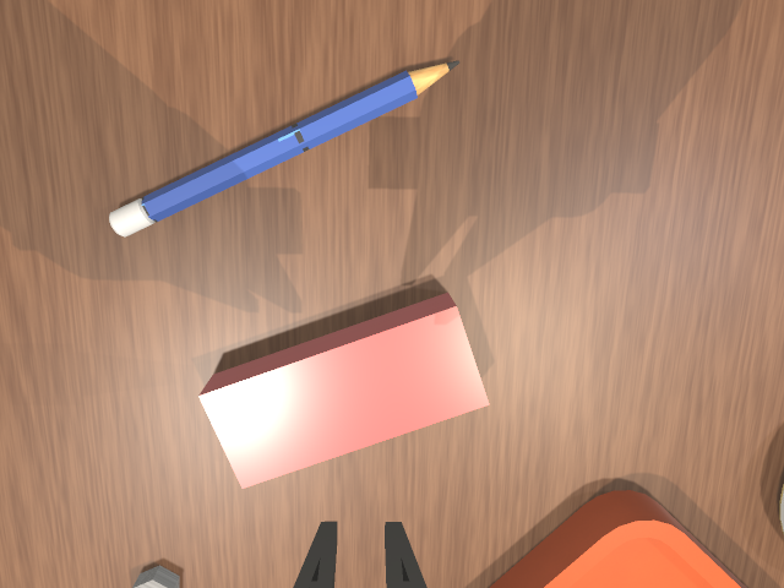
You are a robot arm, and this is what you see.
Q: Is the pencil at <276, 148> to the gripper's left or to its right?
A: left
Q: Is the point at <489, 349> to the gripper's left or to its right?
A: right
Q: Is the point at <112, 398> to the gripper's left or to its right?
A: left
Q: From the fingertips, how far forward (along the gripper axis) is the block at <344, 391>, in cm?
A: approximately 6.8 centimetres
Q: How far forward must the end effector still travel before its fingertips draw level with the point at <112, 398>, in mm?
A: approximately 87 millimetres
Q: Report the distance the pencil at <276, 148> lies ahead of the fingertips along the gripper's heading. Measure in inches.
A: approximately 3.3 inches
